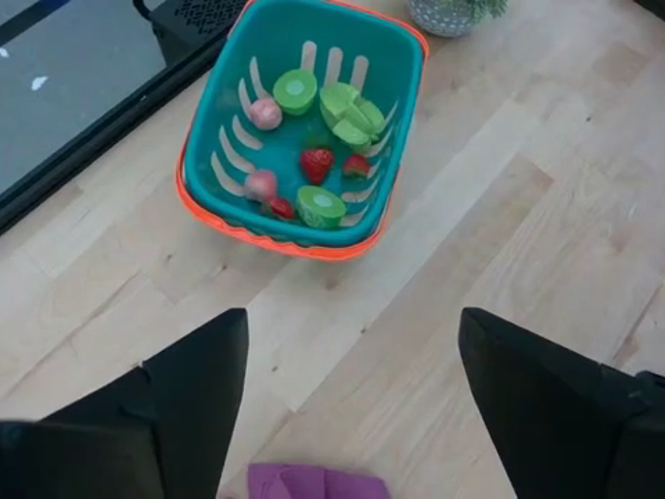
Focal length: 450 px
> Shift the hand to face the teal tupperware basket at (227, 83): how much over and up or down?
A. right: 8.7 centimeters and up: 6.1 centimeters
B. left: 8.7 centimeters and down: 6.1 centimeters
C. right: 8.7 centimeters and down: 6.1 centimeters
D. left: 8.7 centimeters and up: 6.1 centimeters
D
> How much does the wrist need to advance for the fingertips to be even with the teal tupperware basket?
A. 65.1 centimeters
B. 44.8 centimeters
C. 30.9 centimeters
C
